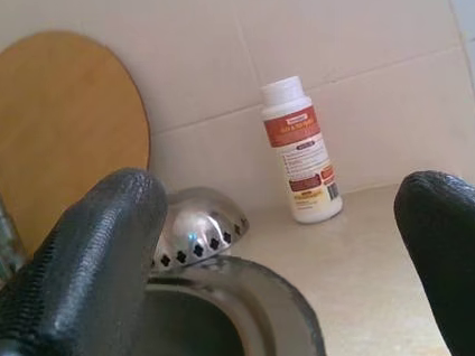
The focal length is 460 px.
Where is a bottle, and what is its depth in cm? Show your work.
Position in the image: (298, 149)
Endpoints: (277, 81), (322, 220)
Span in pixels = sqrt((322 - 277)^2 + (220 - 81)^2) = 146 px
Physical span: about 13.5 cm
Depth = focal length * physical span / span in pixels = 460 * 13.5 / 146 = 42.5 cm
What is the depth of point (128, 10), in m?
0.534
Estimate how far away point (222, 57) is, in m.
0.504
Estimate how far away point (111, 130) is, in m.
0.537
